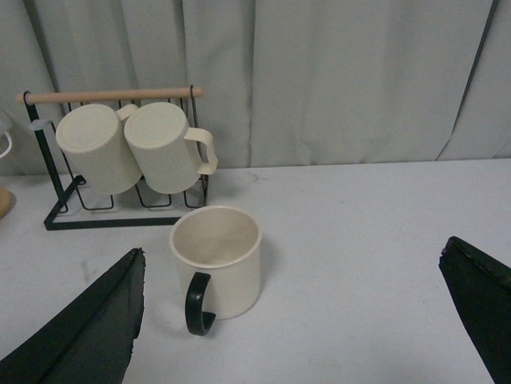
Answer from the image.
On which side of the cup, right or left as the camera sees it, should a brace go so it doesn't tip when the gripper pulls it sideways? right
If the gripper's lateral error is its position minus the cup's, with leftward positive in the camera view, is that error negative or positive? negative
